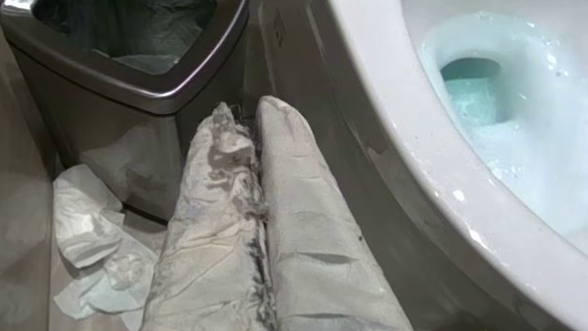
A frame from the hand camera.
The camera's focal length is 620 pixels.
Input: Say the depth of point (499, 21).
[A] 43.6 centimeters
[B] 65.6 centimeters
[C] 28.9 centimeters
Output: [B] 65.6 centimeters
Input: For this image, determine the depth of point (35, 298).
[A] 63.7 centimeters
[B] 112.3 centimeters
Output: [A] 63.7 centimeters
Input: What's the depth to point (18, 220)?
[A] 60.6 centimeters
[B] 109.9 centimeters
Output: [A] 60.6 centimeters
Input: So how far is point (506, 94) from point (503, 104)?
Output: 1.2 centimeters
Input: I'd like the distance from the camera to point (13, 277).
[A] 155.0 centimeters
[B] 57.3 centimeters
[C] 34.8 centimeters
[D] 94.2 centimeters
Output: [B] 57.3 centimeters
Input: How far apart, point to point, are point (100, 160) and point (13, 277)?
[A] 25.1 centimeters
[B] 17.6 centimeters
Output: [B] 17.6 centimeters
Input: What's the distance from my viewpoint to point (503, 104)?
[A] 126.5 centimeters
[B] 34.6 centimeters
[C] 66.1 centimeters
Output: [C] 66.1 centimeters
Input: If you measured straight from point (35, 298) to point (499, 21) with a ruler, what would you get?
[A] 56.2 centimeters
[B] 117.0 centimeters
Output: [A] 56.2 centimeters
